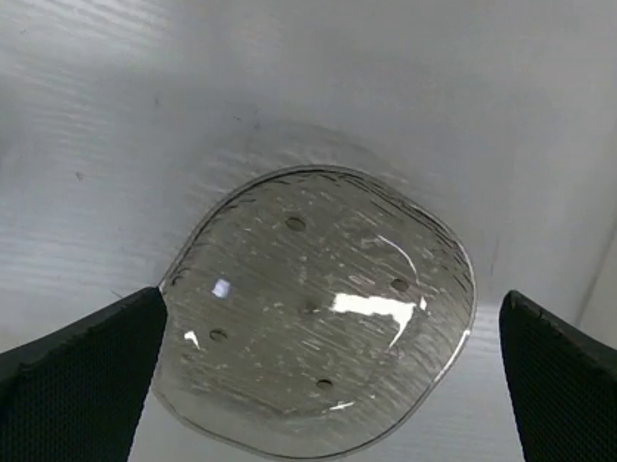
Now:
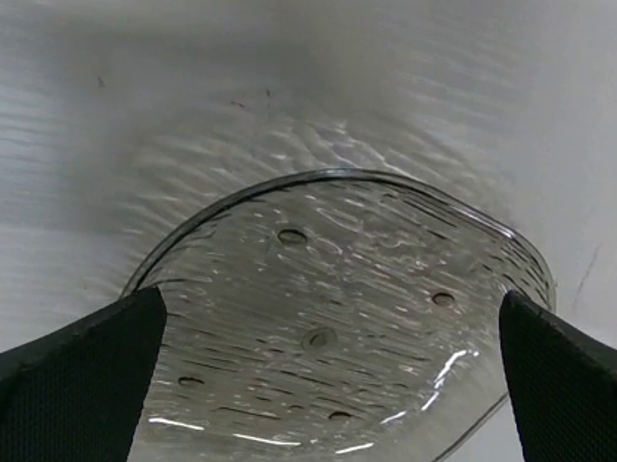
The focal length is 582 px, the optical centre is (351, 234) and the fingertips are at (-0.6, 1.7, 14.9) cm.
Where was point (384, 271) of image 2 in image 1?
[358, 257]
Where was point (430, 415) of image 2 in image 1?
[391, 383]
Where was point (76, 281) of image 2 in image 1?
[147, 243]
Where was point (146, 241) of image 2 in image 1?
[195, 214]
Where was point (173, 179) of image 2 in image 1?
[213, 170]
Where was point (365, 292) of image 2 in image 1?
[344, 274]
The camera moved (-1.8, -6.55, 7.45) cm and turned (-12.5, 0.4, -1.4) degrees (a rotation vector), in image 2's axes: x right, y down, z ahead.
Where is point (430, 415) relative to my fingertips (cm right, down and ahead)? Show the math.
Match in image 1: (391, 383)
Lens distortion: small
With the camera's turn undone = (391, 383) rotated by (12.5, -0.4, 1.4) degrees = (384, 254)
Shift in y = 254 - 415 = -161 px
Pixels from centre = 254 - 234 = 20 px
Depth = (focal length * move down - pixels from centre * move ahead) / shift = (582 * (-6.55) - 20 * 7.45) / (-161) = (-3812.1 - 149) / (-161) = -3961.1 / (-161) = 24.6 cm
Right of the camera = (x - centre x) * depth / focal length = (430 - 351) * 24.6 / 582 = 3.3 cm
Down from the camera = (y - centre y) * depth / focal length = (415 - 234) * 24.6 / 582 = 7.7 cm
Offset = (right, down, depth) - fingertips = (3.3, 7.7, 24.6) - (-0.6, 1.7, 14.9) = (3.9, 6.0, 9.7) cm
Would the fingertips close on that exact spot? no
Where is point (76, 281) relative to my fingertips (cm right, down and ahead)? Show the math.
Match in image 1: (147, 243)
Lens distortion: small
With the camera's turn undone = (147, 243) rotated by (12.5, -0.4, 1.4) degrees = (139, 109)
Shift in y = 109 - 281 = -172 px
Pixels from centre = 109 - 234 = -125 px
Depth = (focal length * move down - pixels from centre * move ahead) / shift = (582 * (-6.55) - (-125) * 7.45) / (-172) = (-3812.1 - (-931.25)) / (-172) = -2880.85 / (-172) = 16.7 cm
Right of the camera = (x - centre x) * depth / focal length = (76 - 351) * 16.7 / 582 = -7.9 cm
Down from the camera = (y - centre y) * depth / focal length = (281 - 234) * 16.7 / 582 = 1.3 cm
Offset = (right, down, depth) - fingertips = (-7.9, 1.3, 16.7) - (-0.6, 1.7, 14.9) = (-7.3, -0.4, 1.8) cm
Would the fingertips close on that exact spot? no
